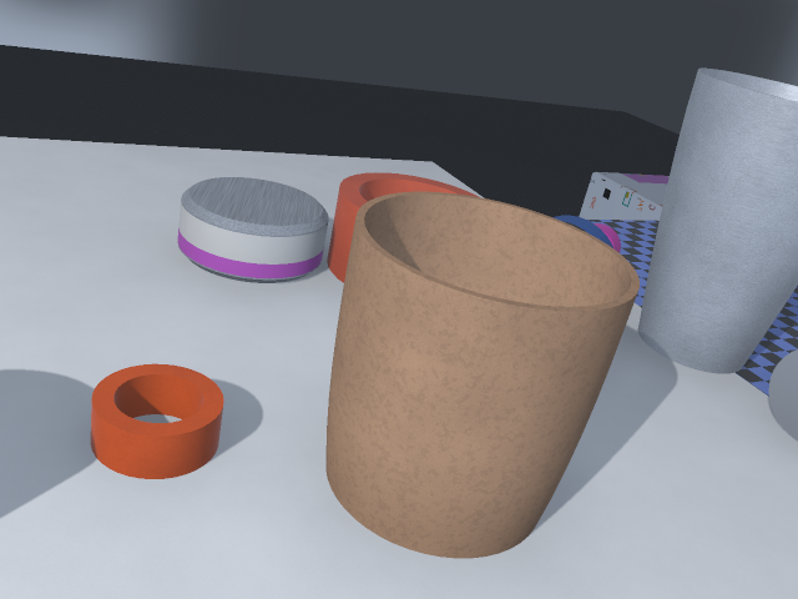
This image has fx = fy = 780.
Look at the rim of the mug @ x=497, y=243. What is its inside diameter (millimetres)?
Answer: about 93 millimeters
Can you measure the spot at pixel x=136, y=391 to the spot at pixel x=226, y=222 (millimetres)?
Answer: about 139 millimeters
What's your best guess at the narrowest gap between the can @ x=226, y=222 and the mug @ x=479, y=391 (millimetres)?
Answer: about 92 millimeters
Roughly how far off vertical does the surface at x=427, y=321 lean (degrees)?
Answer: about 0 degrees
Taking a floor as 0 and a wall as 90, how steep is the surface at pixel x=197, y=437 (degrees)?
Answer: about 89 degrees
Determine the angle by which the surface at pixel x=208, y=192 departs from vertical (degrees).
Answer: about 90 degrees
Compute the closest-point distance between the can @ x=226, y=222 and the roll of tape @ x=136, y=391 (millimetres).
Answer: about 122 millimeters
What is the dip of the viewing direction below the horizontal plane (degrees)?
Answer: about 25 degrees
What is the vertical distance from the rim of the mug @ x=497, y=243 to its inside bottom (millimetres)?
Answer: about 98 millimeters
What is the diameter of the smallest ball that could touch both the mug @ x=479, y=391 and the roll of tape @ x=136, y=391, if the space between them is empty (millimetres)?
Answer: about 39 millimeters
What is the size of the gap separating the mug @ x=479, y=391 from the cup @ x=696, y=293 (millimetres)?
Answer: about 141 millimeters
